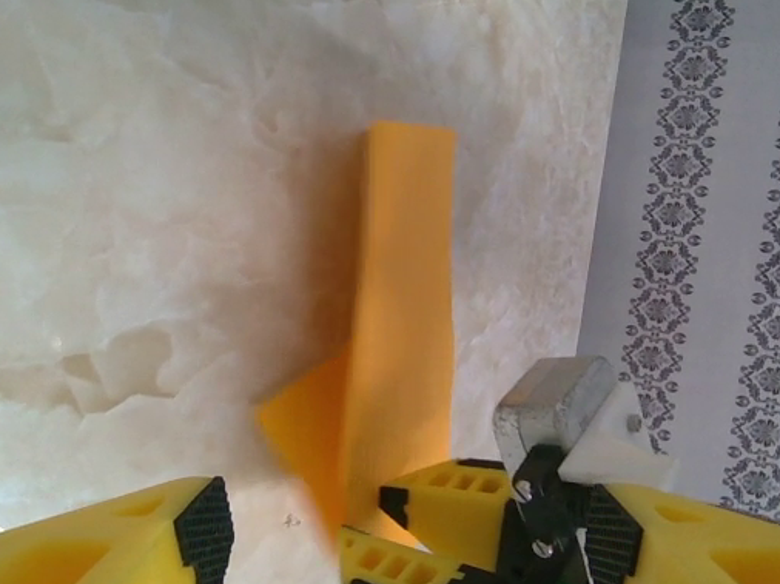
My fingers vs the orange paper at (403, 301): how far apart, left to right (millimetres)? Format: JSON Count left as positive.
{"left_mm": 3}
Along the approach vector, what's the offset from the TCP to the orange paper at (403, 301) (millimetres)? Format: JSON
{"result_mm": 195}
